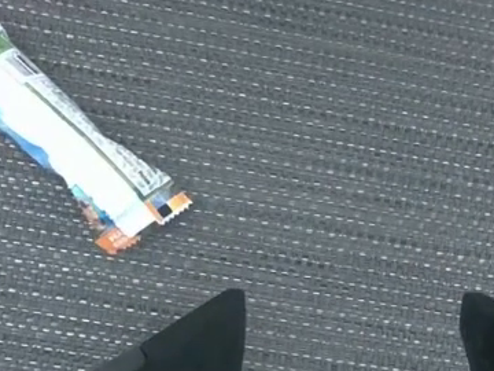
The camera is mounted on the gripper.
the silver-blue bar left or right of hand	left
